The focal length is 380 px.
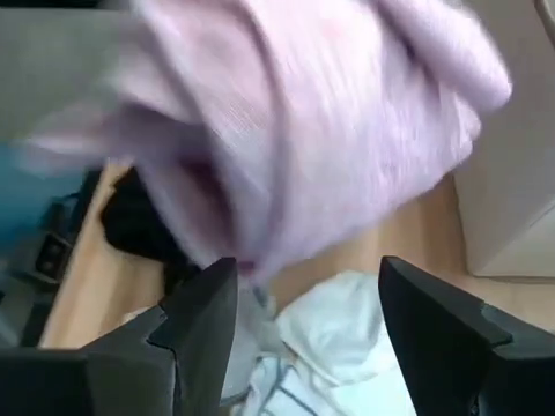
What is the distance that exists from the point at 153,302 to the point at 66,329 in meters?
0.087

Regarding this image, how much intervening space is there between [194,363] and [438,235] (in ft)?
1.203

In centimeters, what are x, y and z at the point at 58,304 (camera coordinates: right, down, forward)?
(-22.0, 9.7, 36.8)

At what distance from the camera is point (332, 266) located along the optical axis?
37.7cm

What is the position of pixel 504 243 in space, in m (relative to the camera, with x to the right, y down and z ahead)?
(0.184, 0.029, 0.303)

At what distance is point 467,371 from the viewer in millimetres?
67

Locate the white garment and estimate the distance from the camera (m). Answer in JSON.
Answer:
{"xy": [331, 340], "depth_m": 0.313}

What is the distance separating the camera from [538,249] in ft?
0.994

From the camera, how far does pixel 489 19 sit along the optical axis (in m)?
0.306

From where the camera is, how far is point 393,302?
9.7 centimetres

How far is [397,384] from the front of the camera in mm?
304

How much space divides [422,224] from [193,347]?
36.6 centimetres

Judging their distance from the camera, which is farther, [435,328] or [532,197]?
[532,197]

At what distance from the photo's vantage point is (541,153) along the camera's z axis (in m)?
0.251

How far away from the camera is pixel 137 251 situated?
36.3cm

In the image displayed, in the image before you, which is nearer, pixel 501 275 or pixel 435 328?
pixel 435 328

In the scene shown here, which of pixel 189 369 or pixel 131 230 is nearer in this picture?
pixel 189 369

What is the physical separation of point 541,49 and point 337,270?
9.41 inches
